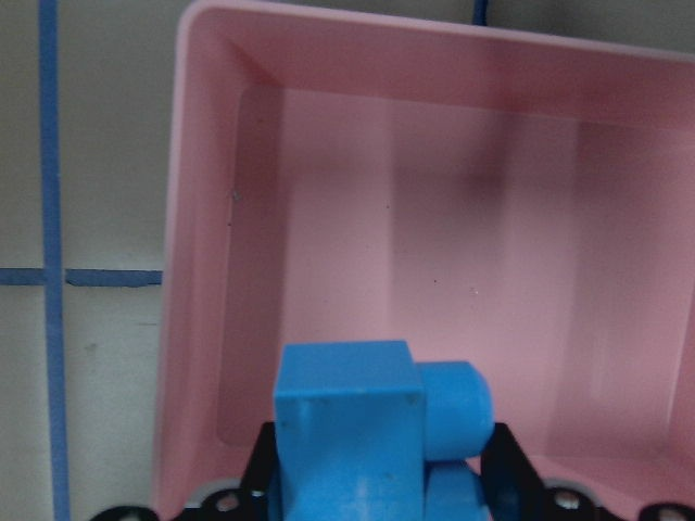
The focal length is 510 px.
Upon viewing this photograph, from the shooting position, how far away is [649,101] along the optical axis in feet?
0.872

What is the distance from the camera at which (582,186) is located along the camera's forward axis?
31.4 centimetres

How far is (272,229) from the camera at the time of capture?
11.81 inches

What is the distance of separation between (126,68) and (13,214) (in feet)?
0.347

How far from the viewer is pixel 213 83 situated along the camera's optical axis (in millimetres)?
230

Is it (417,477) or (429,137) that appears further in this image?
(429,137)

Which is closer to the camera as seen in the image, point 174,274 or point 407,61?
point 174,274

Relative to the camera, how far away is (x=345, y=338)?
31.7 cm

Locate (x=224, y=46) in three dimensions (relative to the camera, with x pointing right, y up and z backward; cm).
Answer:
(-5.8, 9.4, -22.4)

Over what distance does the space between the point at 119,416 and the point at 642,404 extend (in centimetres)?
34.5

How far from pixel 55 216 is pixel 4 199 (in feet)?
0.094

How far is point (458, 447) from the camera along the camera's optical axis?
0.137m

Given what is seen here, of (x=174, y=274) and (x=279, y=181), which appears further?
(x=279, y=181)

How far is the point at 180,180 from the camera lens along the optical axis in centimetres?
19.9

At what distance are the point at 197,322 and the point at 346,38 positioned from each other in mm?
149

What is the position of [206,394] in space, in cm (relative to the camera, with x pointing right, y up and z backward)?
(-8.4, -7.6, -28.4)

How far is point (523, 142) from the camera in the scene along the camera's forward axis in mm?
305
